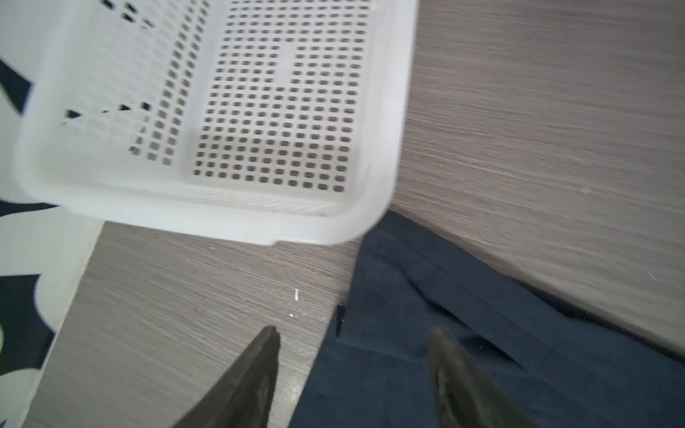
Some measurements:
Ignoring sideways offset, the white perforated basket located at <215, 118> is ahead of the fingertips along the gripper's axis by 22.3 centimeters.
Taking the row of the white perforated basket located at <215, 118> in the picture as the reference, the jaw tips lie below it.
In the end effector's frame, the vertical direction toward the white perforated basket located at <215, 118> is up.
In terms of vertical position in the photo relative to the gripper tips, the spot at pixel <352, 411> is further down.
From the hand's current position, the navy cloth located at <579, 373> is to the right.
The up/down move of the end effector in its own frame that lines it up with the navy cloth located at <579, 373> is 10.1 centimeters down.
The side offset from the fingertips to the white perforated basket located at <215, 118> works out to 14.4 centimeters to the left.
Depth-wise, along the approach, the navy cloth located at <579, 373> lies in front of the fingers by 4.7 centimeters.
